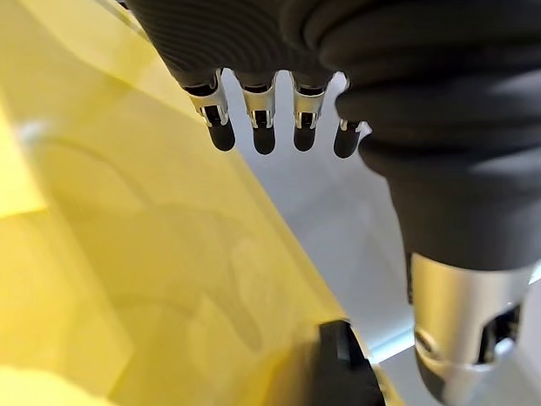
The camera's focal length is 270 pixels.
Can you tell how far pixel [311, 302] is from the camera? Approx. 7.3 inches
Can you tell how far pixel [43, 368] is from the camera? Approx. 3.0 inches
Can you tell how far pixel [4, 152] is from the camera? Approx. 4.1 inches
Can you tell how far pixel [485, 366] is from the camera? Approx. 2.7 inches
